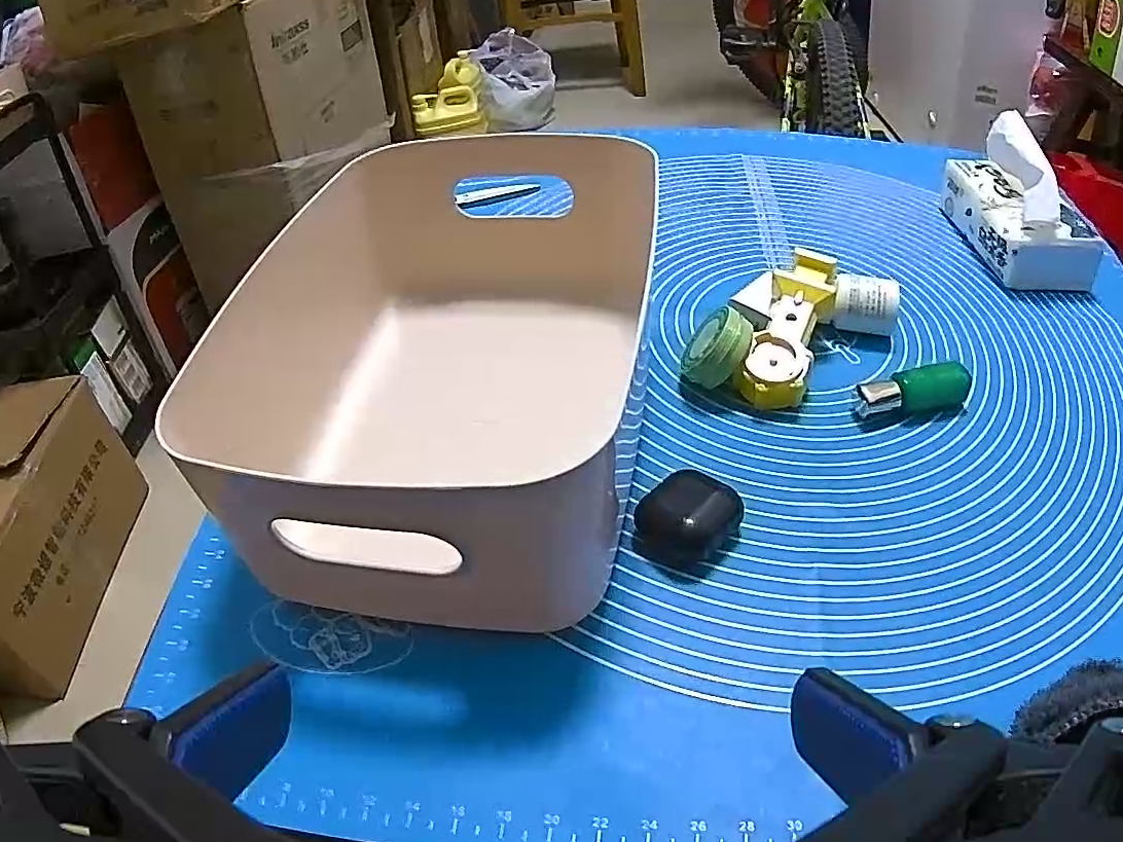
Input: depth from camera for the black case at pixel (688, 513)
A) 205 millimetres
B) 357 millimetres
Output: B)
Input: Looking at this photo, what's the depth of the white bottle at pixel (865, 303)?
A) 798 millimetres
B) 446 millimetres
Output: B)
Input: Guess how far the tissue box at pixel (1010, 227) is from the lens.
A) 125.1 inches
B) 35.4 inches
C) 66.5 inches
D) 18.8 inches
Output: D)
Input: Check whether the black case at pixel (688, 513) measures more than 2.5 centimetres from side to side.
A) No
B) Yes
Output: B)
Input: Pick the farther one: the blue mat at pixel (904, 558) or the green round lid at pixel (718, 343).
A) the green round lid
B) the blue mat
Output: A)
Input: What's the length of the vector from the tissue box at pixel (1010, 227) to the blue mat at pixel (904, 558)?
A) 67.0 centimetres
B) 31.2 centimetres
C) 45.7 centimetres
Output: B)
